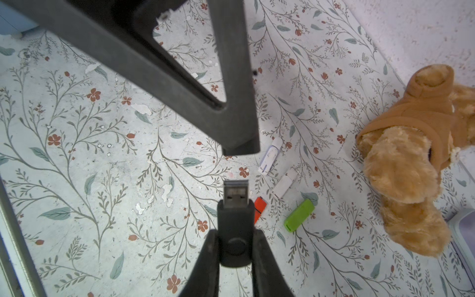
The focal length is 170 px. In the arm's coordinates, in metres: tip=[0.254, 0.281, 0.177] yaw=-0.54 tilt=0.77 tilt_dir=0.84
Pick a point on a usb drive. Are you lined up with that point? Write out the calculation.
Usb drive: at (235, 221)
Spot straight below the gripper: (236, 240)
Offset right in the image ~ -0.003 m
Offset up in the image ~ 0.010 m
Image right, in the arm's axes = (cos(yaw), sin(yaw)) = (cos(-0.54), sin(-0.54)) = (0.858, -0.514)
Image up, in the arm's axes = (-sin(yaw), cos(yaw)) = (0.514, 0.858)
Move = offset right * image right + offset up * image up = -0.003 * (0.858, -0.514) + 0.010 * (0.514, 0.858) = (0.003, 0.010) m
New position = tip + move = (0.254, 0.281) + (0.003, 0.010) = (0.257, 0.291) m
Distance to move = sqrt(0.003**2 + 0.010**2) = 0.010 m
Lined up (within 0.02 m)? 0.010 < 0.02, so yes
